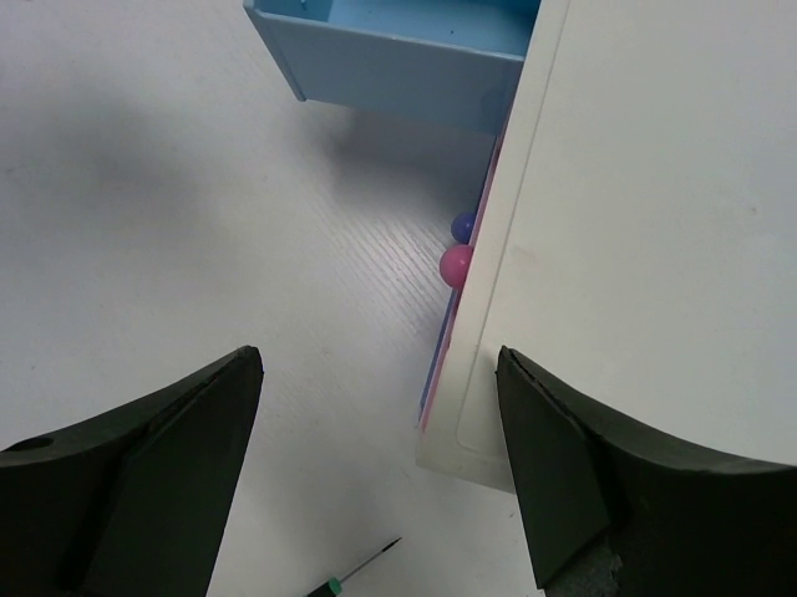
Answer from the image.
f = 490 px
Along the gripper's pointing direction, would the light blue drawer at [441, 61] lie beyond a 2.5 in advance? Yes or no?
Yes
From the jaws, how far left or right is the light blue drawer?
Right: 1 in
